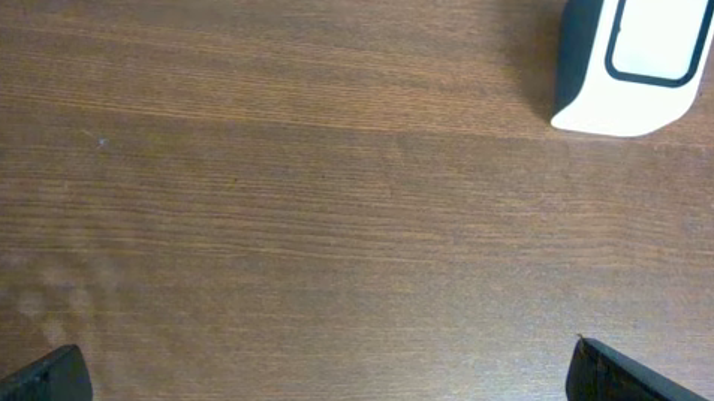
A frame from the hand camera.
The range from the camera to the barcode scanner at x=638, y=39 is 36.2 centimeters.
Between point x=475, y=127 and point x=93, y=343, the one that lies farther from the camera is point x=475, y=127.
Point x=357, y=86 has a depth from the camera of 40.1 centimeters.
